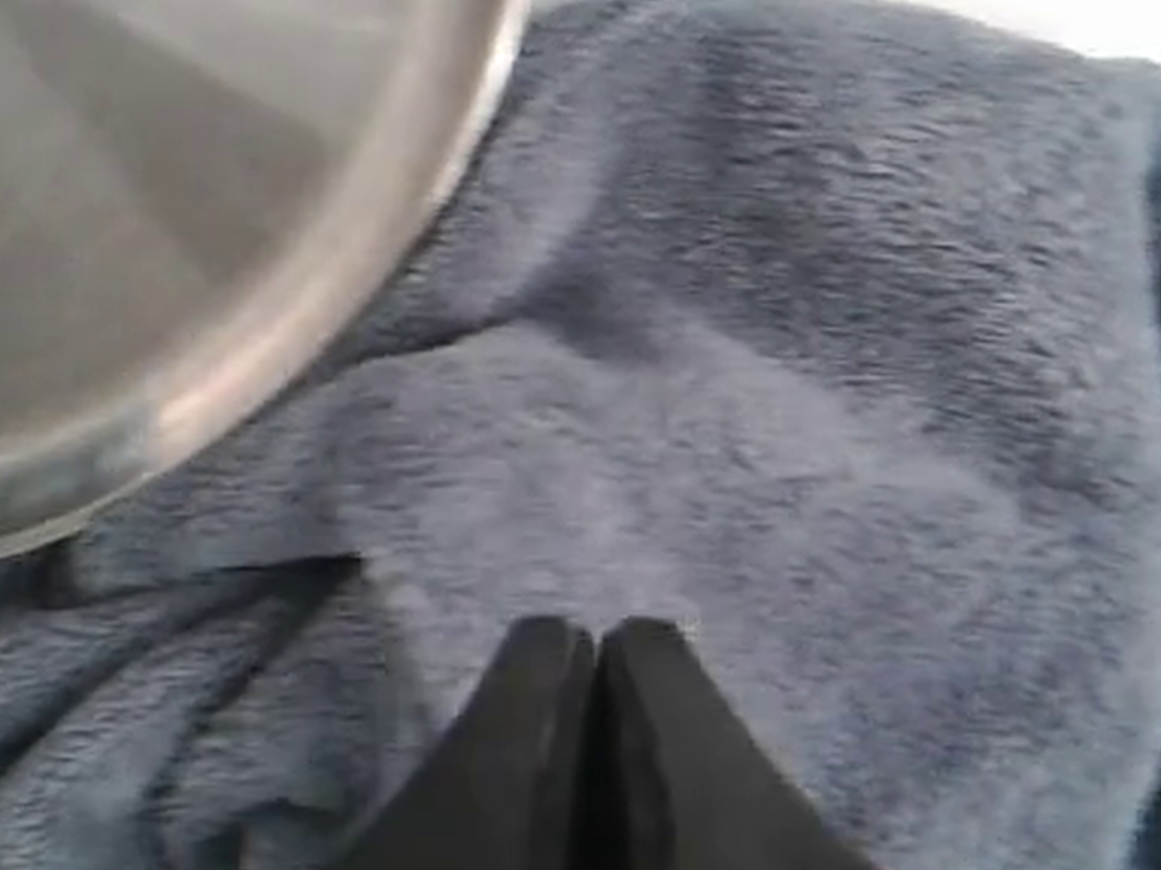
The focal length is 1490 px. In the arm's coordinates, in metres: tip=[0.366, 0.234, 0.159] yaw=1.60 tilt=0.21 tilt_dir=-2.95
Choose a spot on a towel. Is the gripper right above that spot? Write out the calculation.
Towel: pixel (823, 419)
Going straight down, the gripper lands at: (600, 564)
Error right in the image ~ 0.031 m
Error up in the image ~ 0.016 m
Image right, in the arm's axes = (cos(yaw), sin(yaw)) = (cos(1.60), sin(1.60)) = (-0.029, 1.000)
Image up, in the arm's axes = (-sin(yaw), cos(yaw)) = (-1.000, -0.029)
Move = error right * image right + error up * image up = 0.031 * (-0.029, 1.000) + 0.016 * (-1.000, -0.029) = (-0.017, 0.031) m
Target = tip + move = (0.366, 0.234) + (-0.017, 0.031) = (0.349, 0.265) m
Distance to move = sqrt((-0.017)**2 + 0.031**2) = 0.035 m
Lined up (within 0.02 m)? 0.035 >= 0.02, so no
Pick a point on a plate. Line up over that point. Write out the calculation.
Plate: pixel (4, 86)
Going straight down, the gripper lands at: (600, 564)
Error right in the image ~ -0.113 m
Error up in the image ~ 0.064 m
Image right, in the arm's axes = (cos(yaw), sin(yaw)) = (cos(1.60), sin(1.60)) = (-0.029, 1.000)
Image up, in the arm's axes = (-sin(yaw), cos(yaw)) = (-1.000, -0.029)
Move = error right * image right + error up * image up = -0.113 * (-0.029, 1.000) + 0.064 * (-1.000, -0.029) = (-0.061, -0.115) m
Target = tip + move = (0.366, 0.234) + (-0.061, -0.115) = (0.305, 0.119) m
Distance to move = sqrt((-0.061)**2 + (-0.115)**2) = 0.130 m
Lined up before the move (within 0.02 m)? 0.130 >= 0.02, so no
